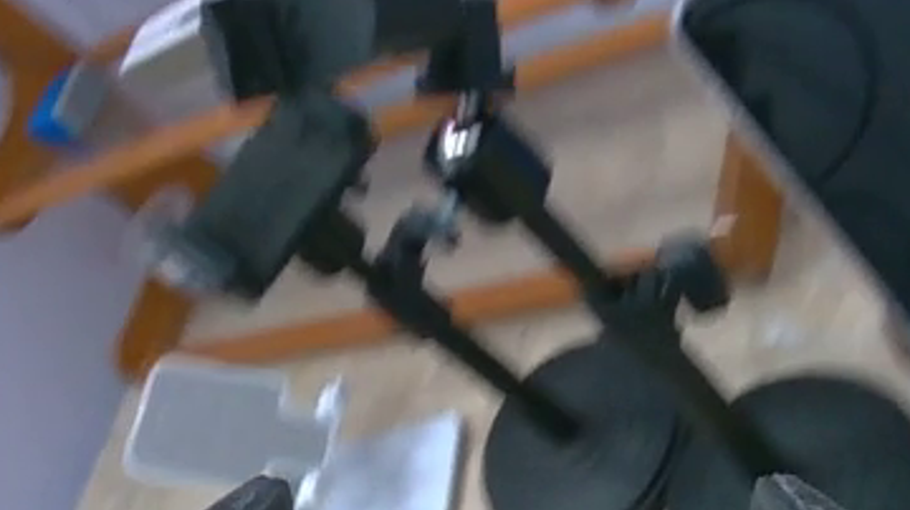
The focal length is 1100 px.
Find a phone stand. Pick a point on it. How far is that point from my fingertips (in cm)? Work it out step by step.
Where the fingertips would meet: at (521, 498), depth ≈ 15.0 cm
Phone stand: at (218, 432), depth ≈ 53.6 cm
Forward = object depth - fingertip depth = 53.6 - 15.0 = 38.6 cm
Right of the fingertips ≈ -15.2 cm
Down from the fingertips ≈ 0.7 cm
Straight-line distance = √(forward² + right² + down²) = √(38.6² + (-15.2)² + 0.7²) = 41.5 cm
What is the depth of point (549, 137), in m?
0.65
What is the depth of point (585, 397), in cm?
50.8
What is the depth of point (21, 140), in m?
0.71
